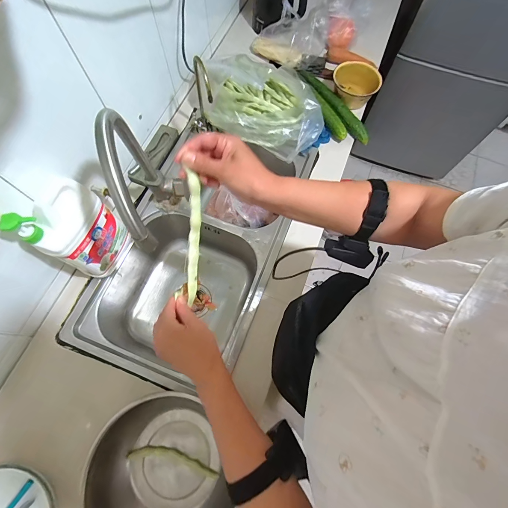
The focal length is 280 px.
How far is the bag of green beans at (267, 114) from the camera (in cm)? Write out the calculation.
Edges: (195, 68), (324, 128)
Actual size ≈ 41.5 cm
Size in the image = √((324 - 195)² + (128 - 68)²) = 142 px
Distance = focal length · actual size / size in the image = 280 · 41.5 / 142 = 81.8 cm
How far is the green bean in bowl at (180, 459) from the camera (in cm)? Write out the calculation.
Edges: (127, 452), (219, 472)
Actual size ≈ 19.1 cm
Size in the image = √((219 - 127)² + (472 - 452)²) = 94 px
Distance = focal length · actual size / size in the image = 280 · 19.1 / 94 = 56.9 cm
